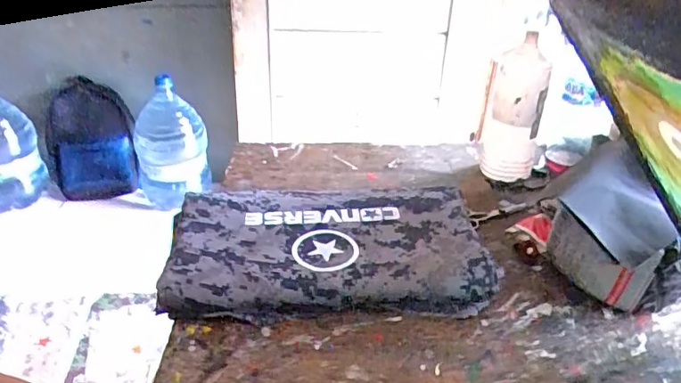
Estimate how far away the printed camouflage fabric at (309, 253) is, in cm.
65.6
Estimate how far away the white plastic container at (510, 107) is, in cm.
82.4
